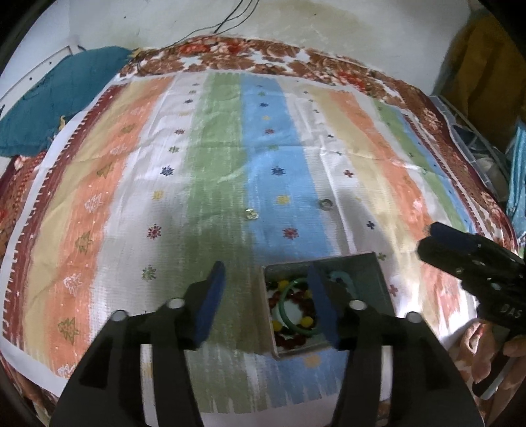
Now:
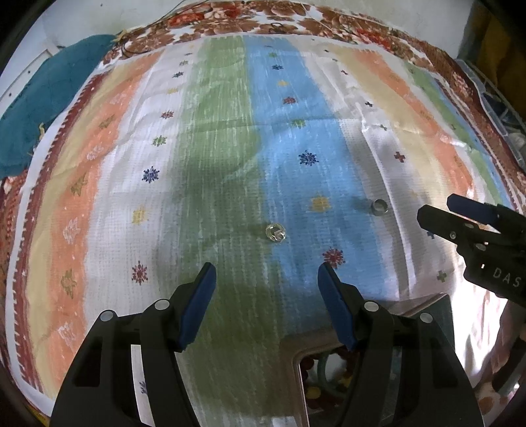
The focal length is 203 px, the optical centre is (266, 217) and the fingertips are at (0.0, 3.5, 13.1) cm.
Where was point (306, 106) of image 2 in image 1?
[281, 136]
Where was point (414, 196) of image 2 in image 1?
[358, 200]
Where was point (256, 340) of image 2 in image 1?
[234, 282]
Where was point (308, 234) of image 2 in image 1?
[274, 217]
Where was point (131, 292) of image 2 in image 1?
[144, 245]
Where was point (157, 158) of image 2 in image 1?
[172, 161]
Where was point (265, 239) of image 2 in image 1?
[244, 217]
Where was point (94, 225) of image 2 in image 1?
[118, 199]
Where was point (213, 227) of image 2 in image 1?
[210, 208]
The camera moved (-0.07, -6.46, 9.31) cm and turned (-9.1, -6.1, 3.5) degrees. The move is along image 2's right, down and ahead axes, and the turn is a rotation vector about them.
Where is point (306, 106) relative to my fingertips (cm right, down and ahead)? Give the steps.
Same point in image 1: (281, 136)
Lens distortion: too large to triangulate
Depth by eye ≈ 26.2 cm
Right of the camera ≈ 5.9 cm
Down from the camera ≈ -16.3 cm
From the fingertips = (right, down, depth) - fingertips = (5.9, -16.3, 26.2) - (0.0, 3.5, 13.1) = (5.9, -19.8, 13.1) cm
Between the fingers? no
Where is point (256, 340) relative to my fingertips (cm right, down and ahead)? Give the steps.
Same point in image 1: (234, 282)
Lens distortion: too large to triangulate
Depth by eye ≈ 15.0 cm
Right of the camera ≈ -0.9 cm
Down from the camera ≈ 10.5 cm
From the fingertips = (right, down, depth) - fingertips = (-0.9, 10.5, 15.0) - (0.0, 3.5, 13.1) = (-0.9, 7.0, 1.9) cm
Between the fingers? no
